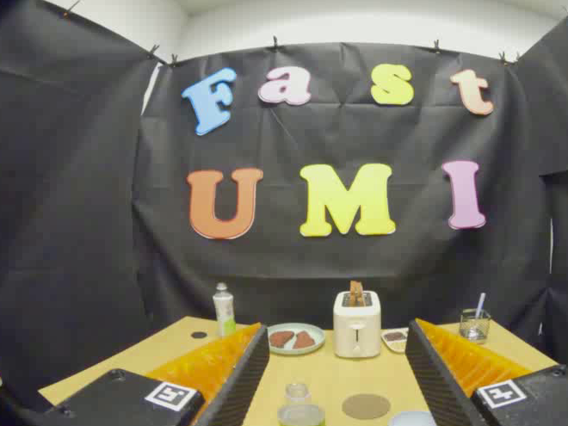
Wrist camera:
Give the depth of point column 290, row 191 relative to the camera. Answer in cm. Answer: Point column 290, row 191 sits about 100.8 cm away.
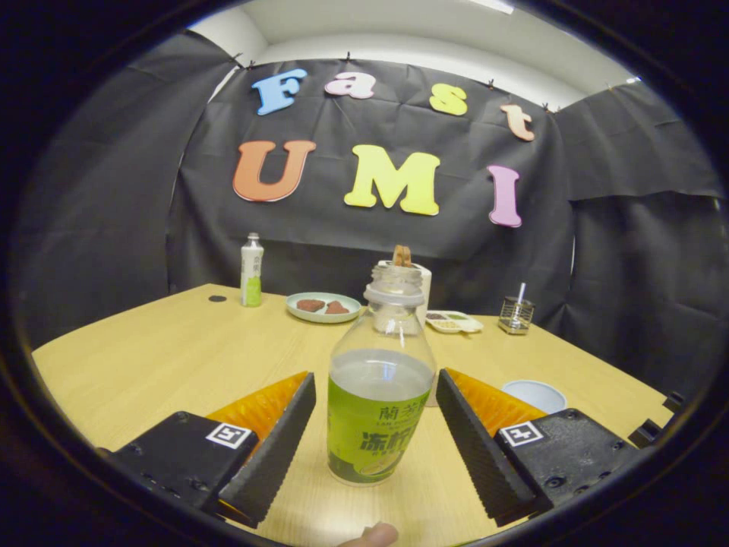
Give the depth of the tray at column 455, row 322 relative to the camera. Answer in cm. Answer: The tray at column 455, row 322 sits about 61.3 cm away.
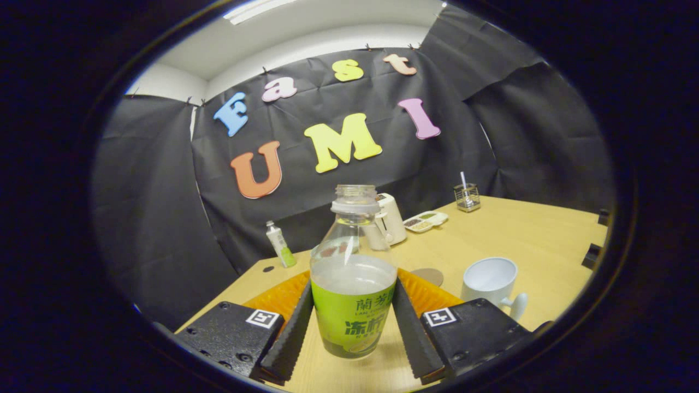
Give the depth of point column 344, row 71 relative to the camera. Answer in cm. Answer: Point column 344, row 71 sits about 82.1 cm away.
